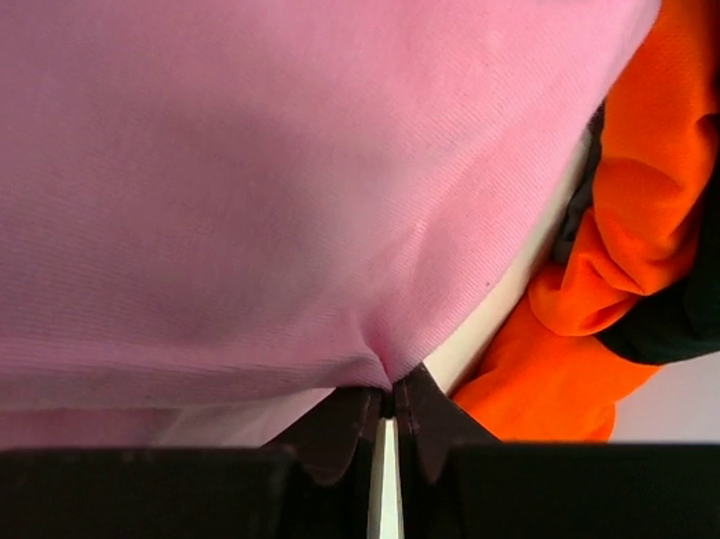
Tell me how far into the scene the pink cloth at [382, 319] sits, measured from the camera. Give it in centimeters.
10.7 cm
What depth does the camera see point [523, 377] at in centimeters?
25.0 cm
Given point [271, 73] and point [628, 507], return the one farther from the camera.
Point [271, 73]
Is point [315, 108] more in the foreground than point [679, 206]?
Yes
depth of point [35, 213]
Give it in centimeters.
6.5 cm
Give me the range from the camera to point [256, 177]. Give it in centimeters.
8.0 cm
